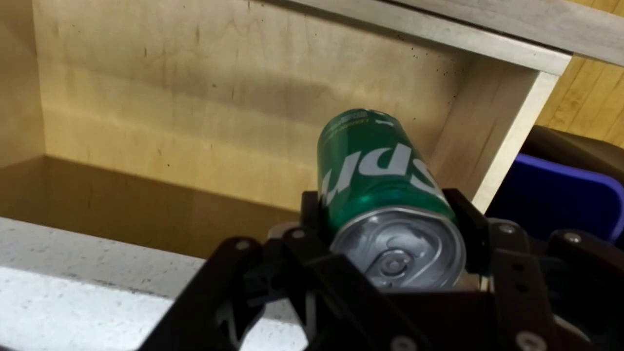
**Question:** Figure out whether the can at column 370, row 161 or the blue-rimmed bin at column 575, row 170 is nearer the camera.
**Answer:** Going with the can.

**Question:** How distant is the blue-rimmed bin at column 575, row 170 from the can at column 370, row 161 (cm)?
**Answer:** Roughly 60.2cm in a straight line.

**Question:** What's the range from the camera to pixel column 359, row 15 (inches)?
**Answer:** It's 7.3in away.

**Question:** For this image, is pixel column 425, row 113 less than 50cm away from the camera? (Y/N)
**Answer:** Y

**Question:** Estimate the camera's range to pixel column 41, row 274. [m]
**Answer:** I'd estimate 0.190m.

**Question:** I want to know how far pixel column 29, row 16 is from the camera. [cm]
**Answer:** The depth is 27.4cm.

